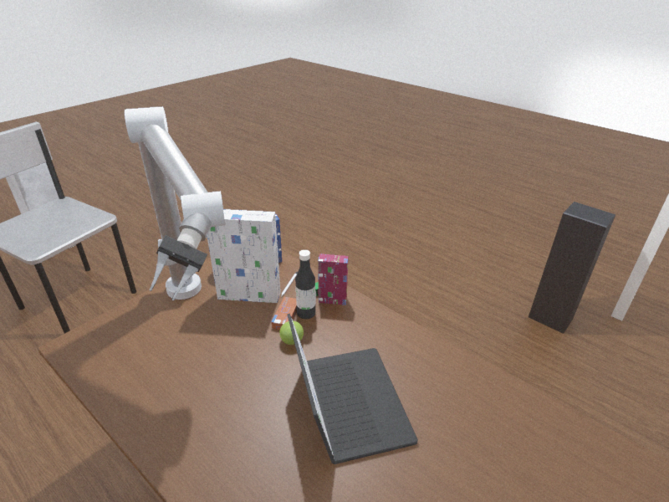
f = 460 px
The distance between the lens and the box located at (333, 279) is 1.45 m.
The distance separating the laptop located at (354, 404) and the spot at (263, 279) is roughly 0.50 m.
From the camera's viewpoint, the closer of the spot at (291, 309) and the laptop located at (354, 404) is the laptop located at (354, 404).
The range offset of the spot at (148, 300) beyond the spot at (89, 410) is 0.34 m.
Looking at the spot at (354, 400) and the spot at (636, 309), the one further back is the spot at (636, 309).
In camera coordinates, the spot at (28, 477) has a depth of 1.64 m.
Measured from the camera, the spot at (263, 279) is 1.46 m away.
